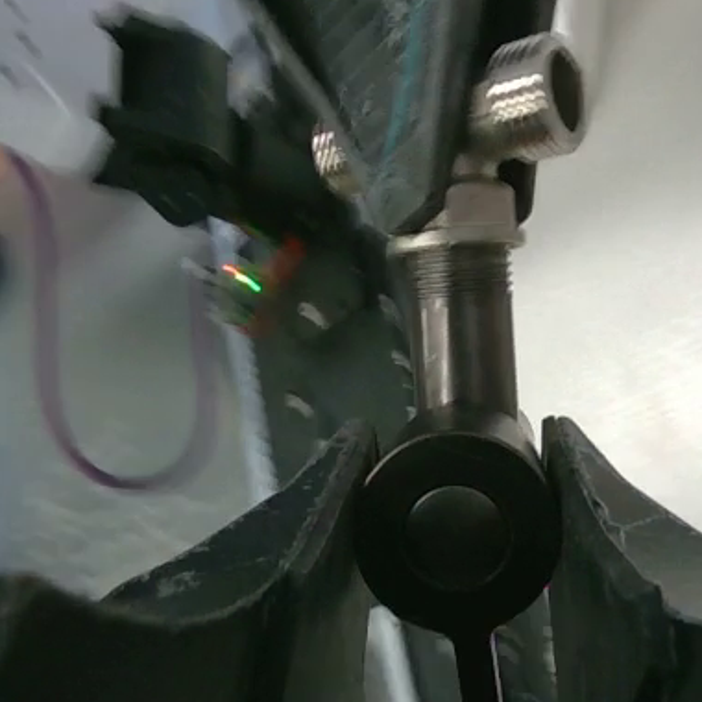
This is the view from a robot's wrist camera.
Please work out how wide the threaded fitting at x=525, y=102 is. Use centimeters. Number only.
1.9
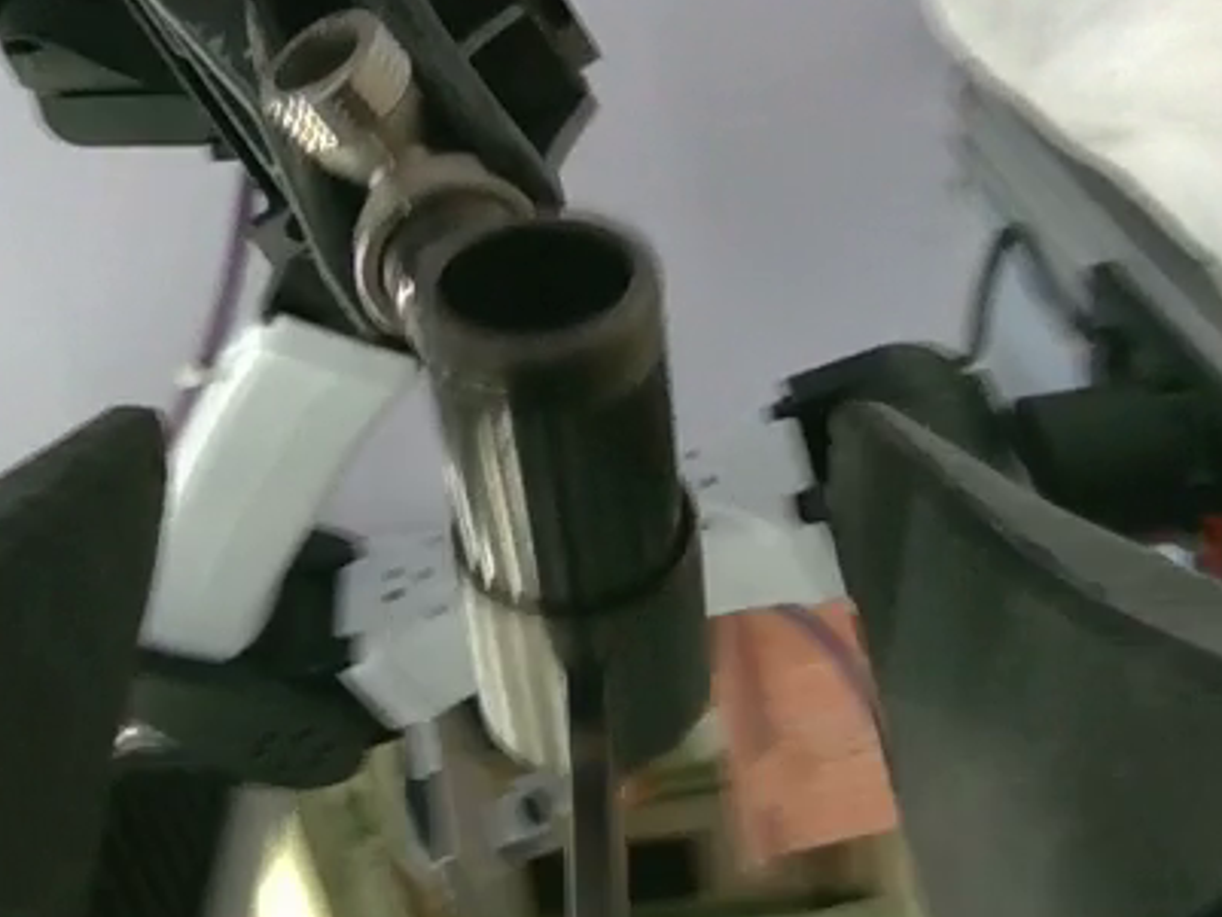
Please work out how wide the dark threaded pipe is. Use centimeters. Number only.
2.3
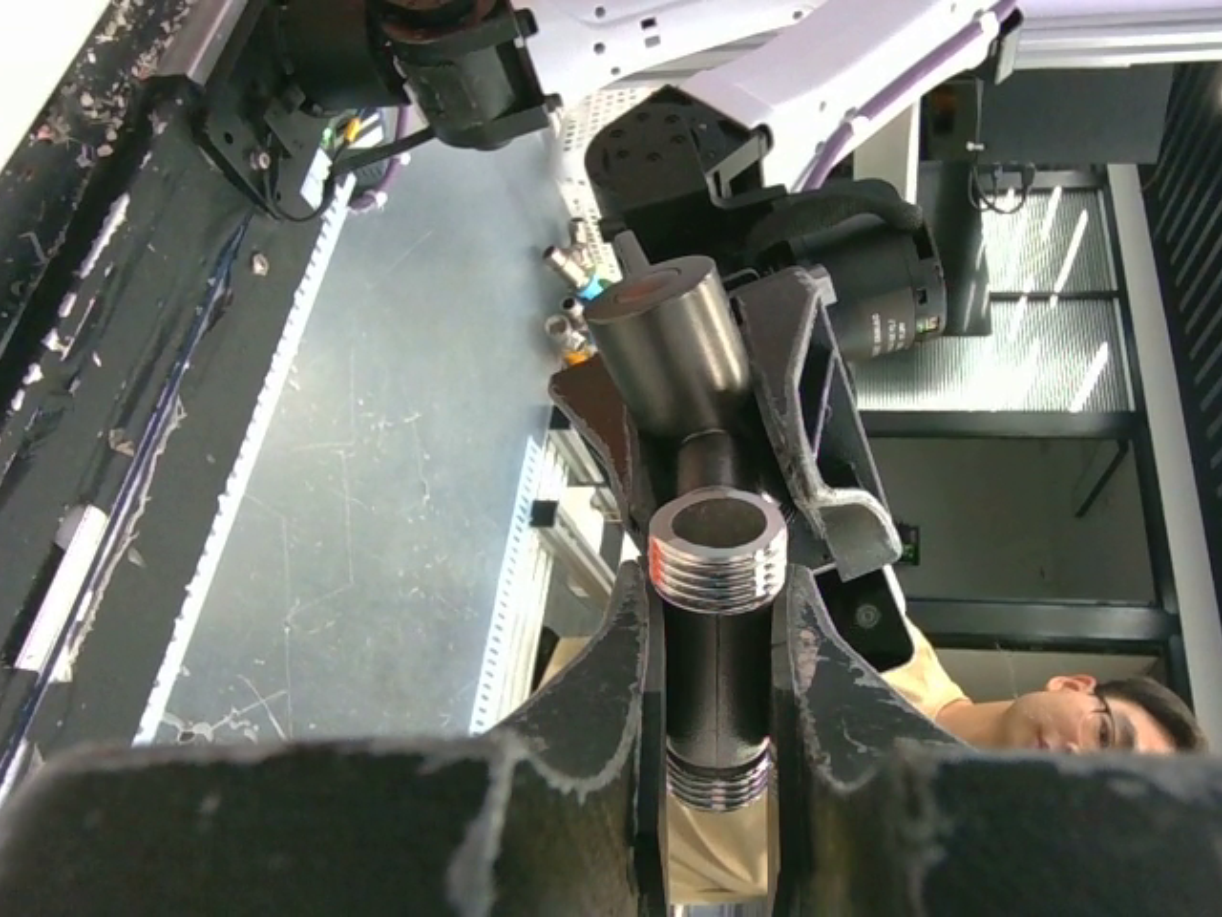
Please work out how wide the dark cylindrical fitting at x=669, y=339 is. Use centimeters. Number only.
2.8
